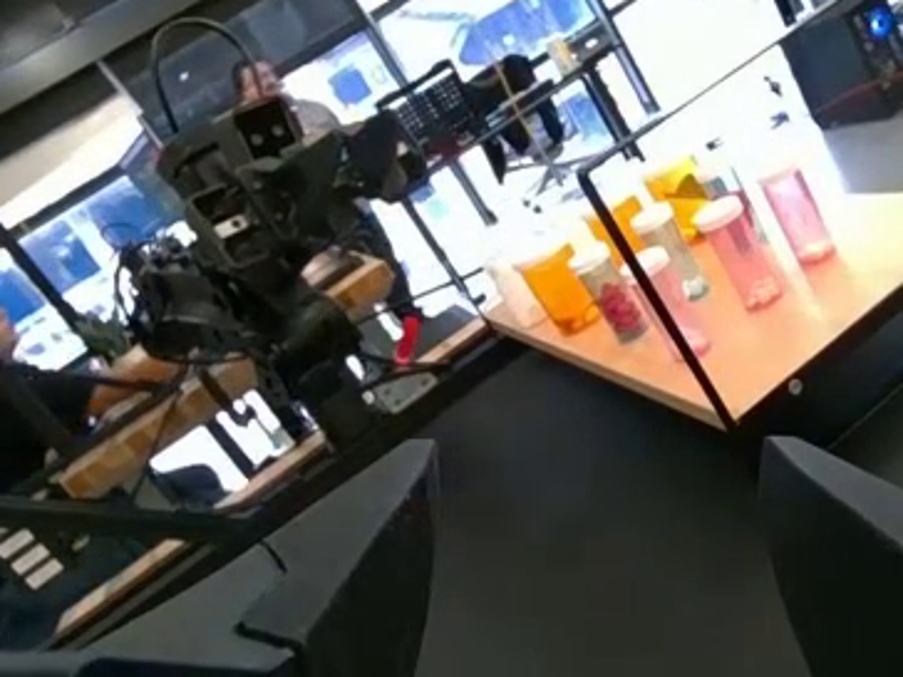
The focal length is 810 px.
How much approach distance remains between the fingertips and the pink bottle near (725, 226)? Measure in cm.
About 40.1 centimetres.

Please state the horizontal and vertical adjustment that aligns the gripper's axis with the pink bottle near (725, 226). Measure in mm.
104 millimetres to the right and 53 millimetres down.

